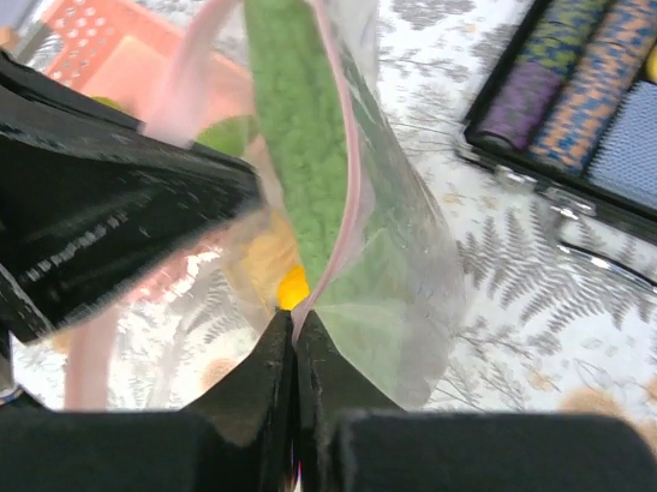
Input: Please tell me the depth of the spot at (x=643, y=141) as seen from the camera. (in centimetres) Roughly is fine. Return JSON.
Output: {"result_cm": 40}
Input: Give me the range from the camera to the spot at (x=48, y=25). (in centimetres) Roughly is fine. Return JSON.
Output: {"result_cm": 50}
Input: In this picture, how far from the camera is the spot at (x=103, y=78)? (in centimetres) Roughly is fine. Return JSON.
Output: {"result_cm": 57}
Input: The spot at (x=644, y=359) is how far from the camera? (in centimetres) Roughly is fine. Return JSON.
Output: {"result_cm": 38}
